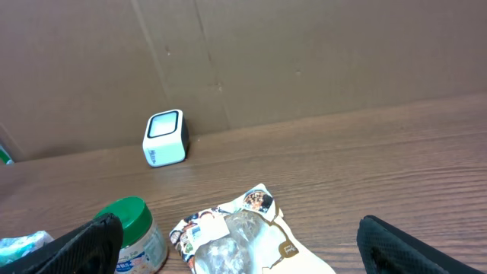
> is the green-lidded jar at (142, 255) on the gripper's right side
nope
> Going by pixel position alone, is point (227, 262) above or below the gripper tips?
below
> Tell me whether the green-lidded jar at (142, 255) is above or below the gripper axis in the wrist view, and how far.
down by 17.2 cm
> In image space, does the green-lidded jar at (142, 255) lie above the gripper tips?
nope
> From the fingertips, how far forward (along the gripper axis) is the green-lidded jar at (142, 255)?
12.8 cm
